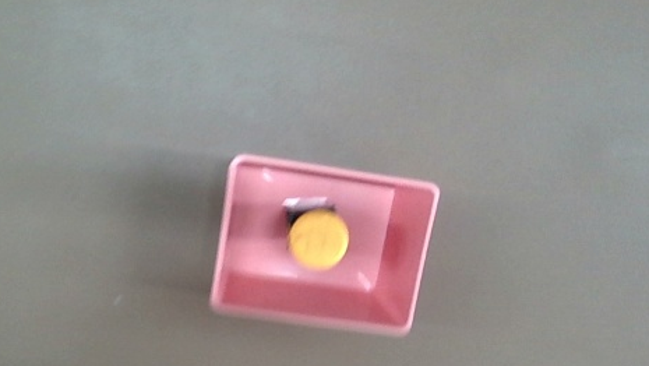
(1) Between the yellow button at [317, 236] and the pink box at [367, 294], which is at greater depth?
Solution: The pink box.
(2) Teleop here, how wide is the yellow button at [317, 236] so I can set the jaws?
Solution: I'd estimate 1.5 inches.
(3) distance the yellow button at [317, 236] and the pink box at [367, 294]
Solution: It comes to 4.5 inches.
